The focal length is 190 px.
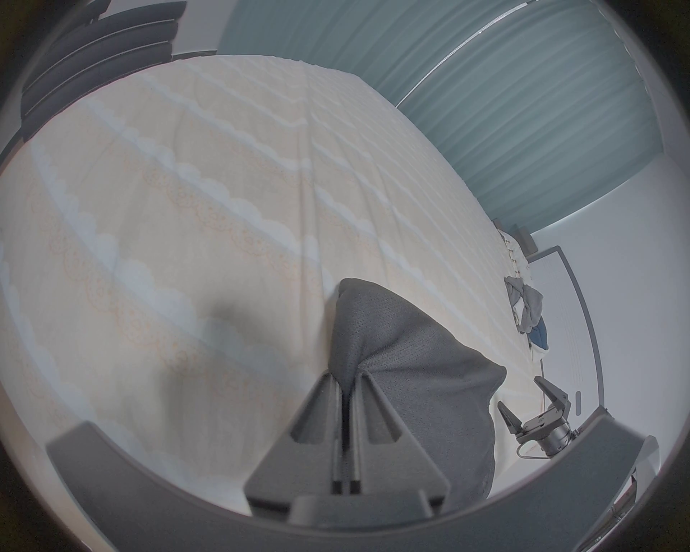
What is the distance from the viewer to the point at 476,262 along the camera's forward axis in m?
0.40

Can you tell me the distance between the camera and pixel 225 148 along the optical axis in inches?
4.83

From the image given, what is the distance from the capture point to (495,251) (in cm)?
70.0

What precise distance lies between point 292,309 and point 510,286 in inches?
33.52

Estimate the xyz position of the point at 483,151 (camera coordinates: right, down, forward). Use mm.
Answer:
(1051, -934, 1021)

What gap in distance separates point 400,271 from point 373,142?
0.27 meters

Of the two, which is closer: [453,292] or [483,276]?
[453,292]

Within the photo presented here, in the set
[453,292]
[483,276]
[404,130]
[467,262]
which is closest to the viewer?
[453,292]

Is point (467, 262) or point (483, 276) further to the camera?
point (483, 276)

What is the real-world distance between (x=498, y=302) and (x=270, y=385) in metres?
0.60

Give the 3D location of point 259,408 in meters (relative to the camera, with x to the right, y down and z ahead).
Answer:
(-0.044, 0.070, 0.080)

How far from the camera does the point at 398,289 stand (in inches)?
7.19

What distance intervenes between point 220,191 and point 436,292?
0.25m

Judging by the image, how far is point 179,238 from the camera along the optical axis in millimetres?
86

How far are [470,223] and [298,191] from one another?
0.60 metres

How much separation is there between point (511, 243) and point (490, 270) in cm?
107.2

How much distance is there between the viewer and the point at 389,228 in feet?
0.70

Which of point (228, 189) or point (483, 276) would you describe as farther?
point (483, 276)

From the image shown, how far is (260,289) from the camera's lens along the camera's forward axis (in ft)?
0.35

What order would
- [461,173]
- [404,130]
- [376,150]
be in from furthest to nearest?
[461,173]
[404,130]
[376,150]

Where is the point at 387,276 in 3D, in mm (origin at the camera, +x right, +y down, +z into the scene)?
(43, 0, 179)

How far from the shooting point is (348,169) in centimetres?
21.2

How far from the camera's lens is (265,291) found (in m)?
0.11
